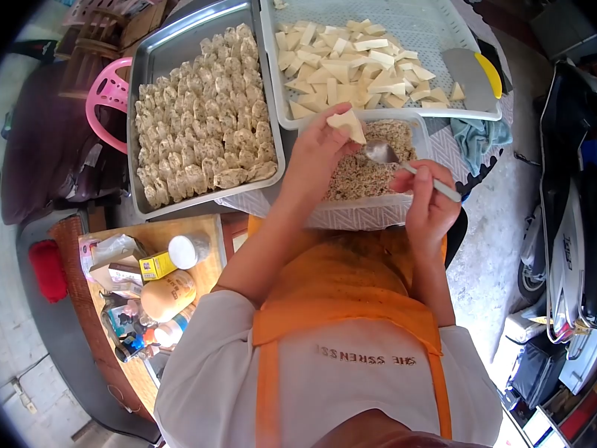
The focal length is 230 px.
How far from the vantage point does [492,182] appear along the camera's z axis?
0.916 m

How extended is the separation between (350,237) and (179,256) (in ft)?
1.300

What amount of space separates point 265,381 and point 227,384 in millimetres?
33

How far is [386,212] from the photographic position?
40.8cm

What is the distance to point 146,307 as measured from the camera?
45.5 cm

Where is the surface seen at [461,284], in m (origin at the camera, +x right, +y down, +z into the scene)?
(0.920, 0.332, 1.026)

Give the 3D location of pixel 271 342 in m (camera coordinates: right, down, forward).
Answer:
(-0.027, 0.116, 0.204)

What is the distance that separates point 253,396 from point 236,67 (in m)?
0.490

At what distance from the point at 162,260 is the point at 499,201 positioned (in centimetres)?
157.3

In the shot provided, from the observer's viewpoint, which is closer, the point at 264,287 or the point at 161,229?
the point at 264,287

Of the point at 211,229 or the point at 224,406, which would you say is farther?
the point at 211,229

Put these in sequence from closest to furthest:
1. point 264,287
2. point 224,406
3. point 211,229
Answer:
point 224,406
point 264,287
point 211,229

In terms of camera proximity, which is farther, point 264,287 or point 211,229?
point 211,229

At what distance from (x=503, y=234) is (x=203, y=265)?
60.97 inches

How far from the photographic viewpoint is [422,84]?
13.21 inches

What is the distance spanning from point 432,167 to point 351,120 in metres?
0.111

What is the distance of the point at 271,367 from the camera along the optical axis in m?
0.176

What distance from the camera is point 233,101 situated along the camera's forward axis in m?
0.362

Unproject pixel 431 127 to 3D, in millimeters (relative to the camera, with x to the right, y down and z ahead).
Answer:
(257, -193, 366)

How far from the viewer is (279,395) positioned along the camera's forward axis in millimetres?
150

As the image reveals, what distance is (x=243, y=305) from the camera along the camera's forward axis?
30.4cm

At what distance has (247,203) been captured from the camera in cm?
42.3

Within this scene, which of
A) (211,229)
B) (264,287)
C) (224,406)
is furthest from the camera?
(211,229)
